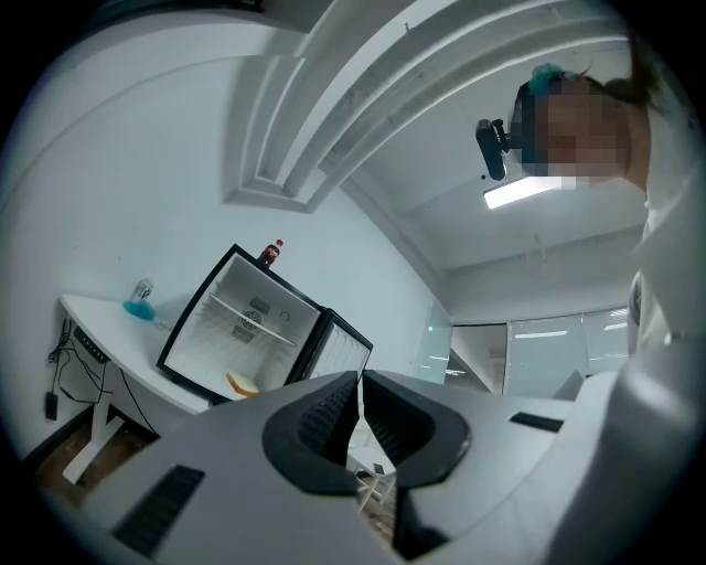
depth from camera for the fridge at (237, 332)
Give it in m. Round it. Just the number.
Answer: 0.6
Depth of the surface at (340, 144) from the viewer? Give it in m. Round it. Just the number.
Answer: 1.5
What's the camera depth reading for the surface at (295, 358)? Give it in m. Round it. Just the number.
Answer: 0.6
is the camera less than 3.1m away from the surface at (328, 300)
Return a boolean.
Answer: true
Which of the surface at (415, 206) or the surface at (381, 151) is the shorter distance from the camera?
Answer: surface at (381, 151)
